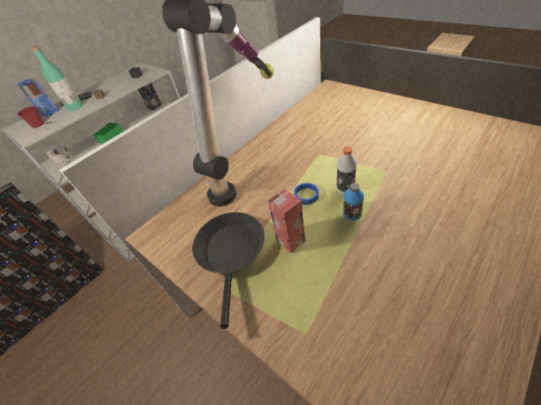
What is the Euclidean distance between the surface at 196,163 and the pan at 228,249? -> 0.319 metres
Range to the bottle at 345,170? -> 1.008 metres
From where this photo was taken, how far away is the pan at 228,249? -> 1.002 metres
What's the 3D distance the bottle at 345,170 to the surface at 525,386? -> 0.694 metres
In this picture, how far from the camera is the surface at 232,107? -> 1.312 metres
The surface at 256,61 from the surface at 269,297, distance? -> 0.822 metres
